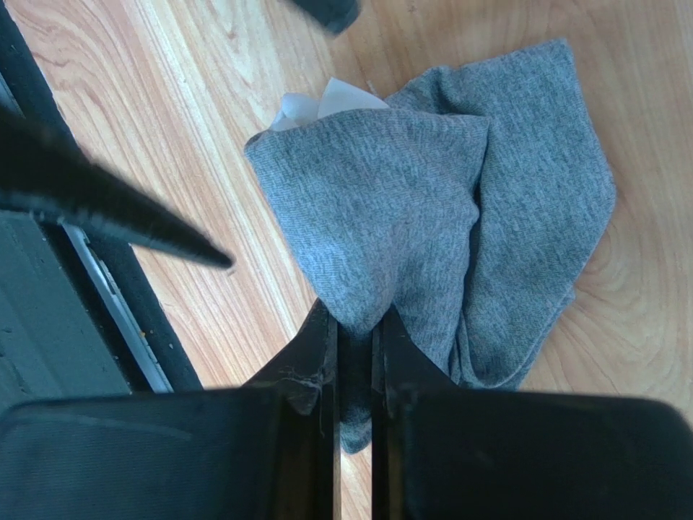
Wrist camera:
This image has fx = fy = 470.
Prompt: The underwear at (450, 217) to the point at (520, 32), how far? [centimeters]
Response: About 5.5 cm apart.

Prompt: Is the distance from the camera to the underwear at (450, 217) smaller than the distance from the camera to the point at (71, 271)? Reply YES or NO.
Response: YES

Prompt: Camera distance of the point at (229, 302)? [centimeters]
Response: The point at (229, 302) sits about 18.9 cm away.

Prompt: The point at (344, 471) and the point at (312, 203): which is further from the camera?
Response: the point at (344, 471)

